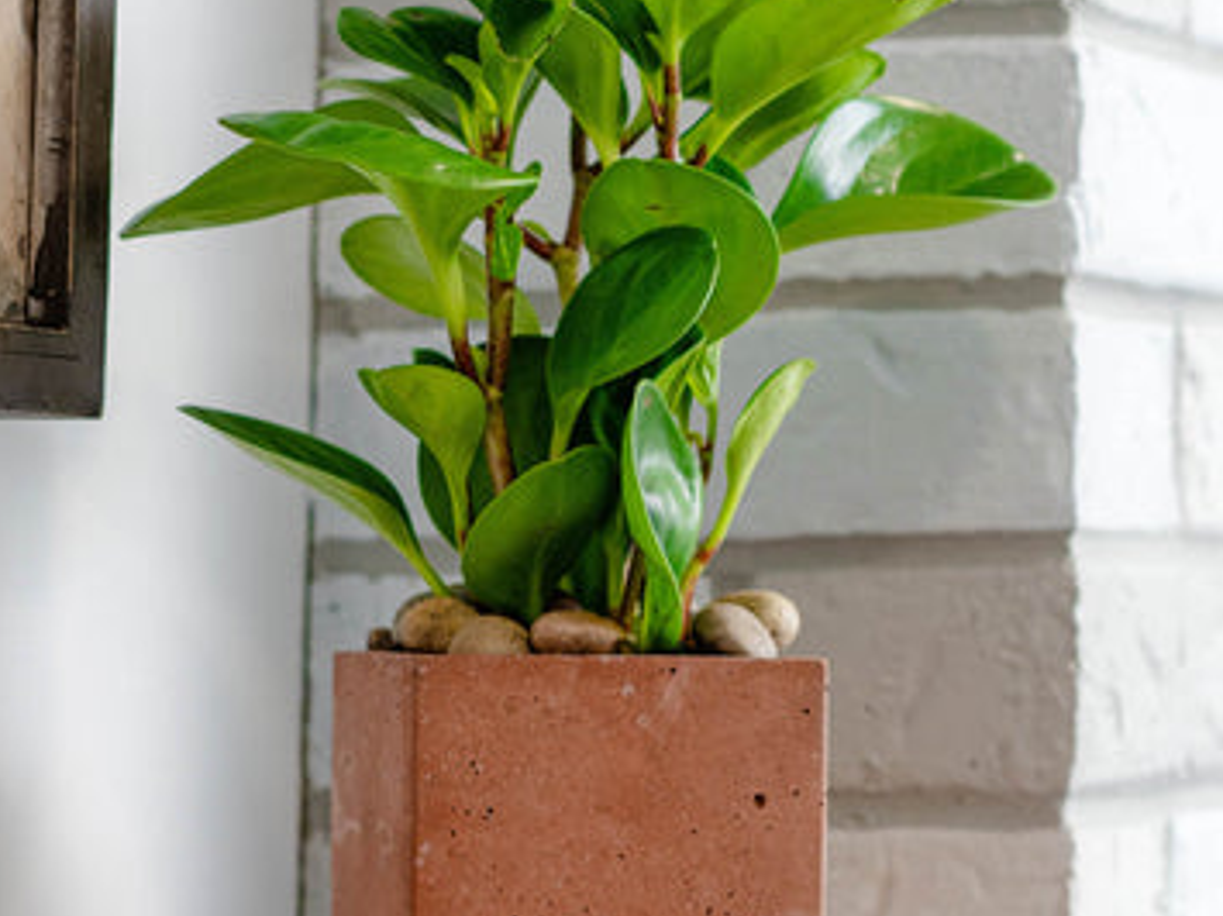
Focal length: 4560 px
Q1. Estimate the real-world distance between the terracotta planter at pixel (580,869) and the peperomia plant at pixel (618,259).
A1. Estimated: 0.146 metres.

